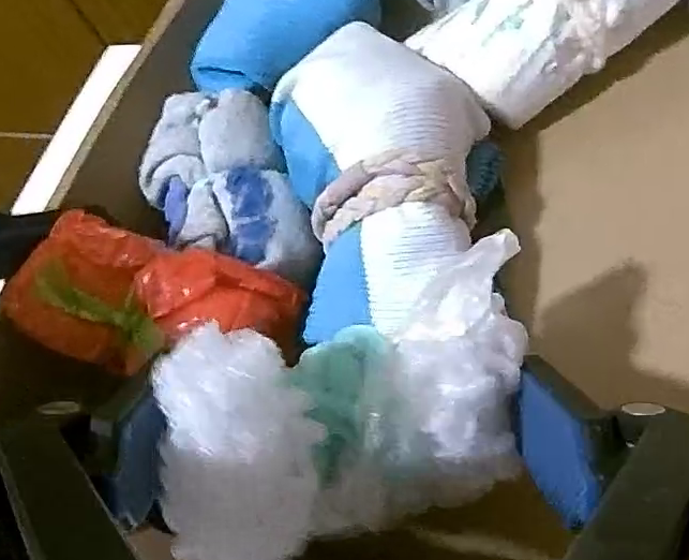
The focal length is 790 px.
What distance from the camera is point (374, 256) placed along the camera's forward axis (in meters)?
0.157

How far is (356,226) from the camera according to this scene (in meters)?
0.161

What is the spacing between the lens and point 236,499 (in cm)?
11.3

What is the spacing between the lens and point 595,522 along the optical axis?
71 millimetres

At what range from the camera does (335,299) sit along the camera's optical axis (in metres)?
0.159

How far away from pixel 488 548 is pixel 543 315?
0.058m

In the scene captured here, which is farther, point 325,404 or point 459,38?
point 459,38

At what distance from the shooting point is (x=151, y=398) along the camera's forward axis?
0.360ft

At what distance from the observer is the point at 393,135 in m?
0.165

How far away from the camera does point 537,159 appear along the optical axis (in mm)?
202

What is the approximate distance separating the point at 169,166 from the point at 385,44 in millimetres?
65

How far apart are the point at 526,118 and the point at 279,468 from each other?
11.8 cm

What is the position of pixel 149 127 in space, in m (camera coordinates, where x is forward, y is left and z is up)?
(0.222, 0.056, 0.043)

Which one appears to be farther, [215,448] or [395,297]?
[395,297]

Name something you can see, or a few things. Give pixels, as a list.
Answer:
- green tie (104, 310)

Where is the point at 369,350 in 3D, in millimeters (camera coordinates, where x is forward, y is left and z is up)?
(126, -4, -11)

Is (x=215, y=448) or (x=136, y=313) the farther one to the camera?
(x=136, y=313)

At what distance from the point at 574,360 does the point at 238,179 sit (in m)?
0.089
